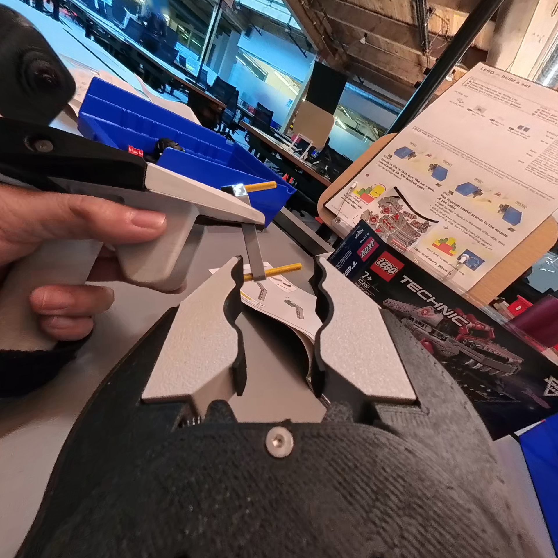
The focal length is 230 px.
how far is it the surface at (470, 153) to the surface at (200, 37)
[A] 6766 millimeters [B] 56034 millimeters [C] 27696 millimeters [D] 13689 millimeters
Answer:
A
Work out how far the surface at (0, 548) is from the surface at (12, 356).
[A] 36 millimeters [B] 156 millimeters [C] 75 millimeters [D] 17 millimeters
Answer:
C
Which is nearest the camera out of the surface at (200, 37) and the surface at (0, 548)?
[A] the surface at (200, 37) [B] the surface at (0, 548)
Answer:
B
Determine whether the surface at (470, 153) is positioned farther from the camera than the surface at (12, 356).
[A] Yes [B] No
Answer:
A
